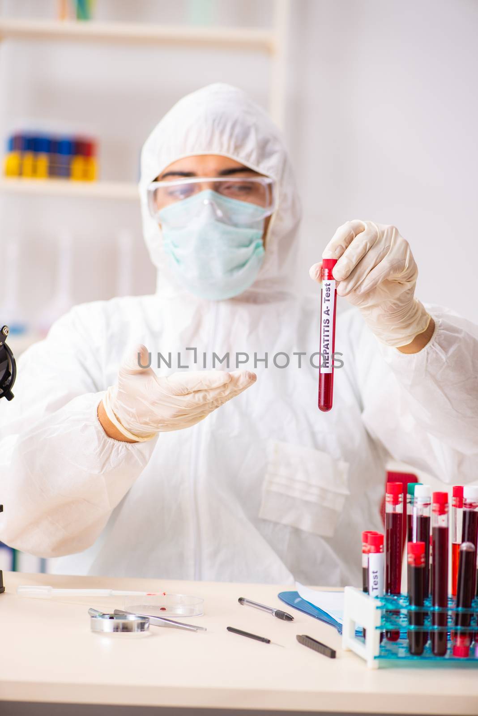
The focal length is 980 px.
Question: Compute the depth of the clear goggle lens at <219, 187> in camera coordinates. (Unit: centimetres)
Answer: Approximately 138.4 cm.

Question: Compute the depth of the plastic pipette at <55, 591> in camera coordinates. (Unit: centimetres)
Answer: Approximately 103.4 cm.

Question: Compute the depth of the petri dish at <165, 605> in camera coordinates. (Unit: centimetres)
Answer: Approximately 100.4 cm.

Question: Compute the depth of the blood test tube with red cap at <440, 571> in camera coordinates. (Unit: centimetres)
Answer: Approximately 88.7 cm.

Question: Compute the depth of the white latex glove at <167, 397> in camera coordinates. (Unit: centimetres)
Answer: Approximately 104.4 cm.

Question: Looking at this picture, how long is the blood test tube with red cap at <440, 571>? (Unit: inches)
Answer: It's about 5.8 in long.

